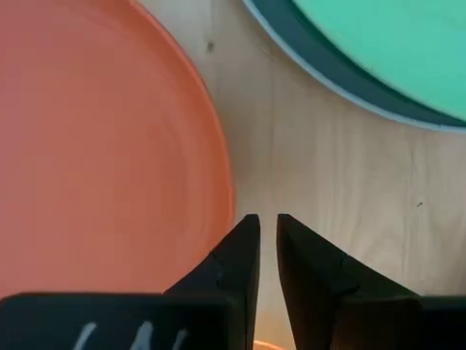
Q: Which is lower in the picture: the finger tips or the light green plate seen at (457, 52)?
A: the finger tips
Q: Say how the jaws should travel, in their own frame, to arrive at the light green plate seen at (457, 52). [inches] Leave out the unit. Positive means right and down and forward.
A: [3.3, -2.4, 2.0]
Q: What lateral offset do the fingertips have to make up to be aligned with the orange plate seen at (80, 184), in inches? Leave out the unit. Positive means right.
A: -3.7
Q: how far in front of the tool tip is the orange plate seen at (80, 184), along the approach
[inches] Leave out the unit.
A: 2.1
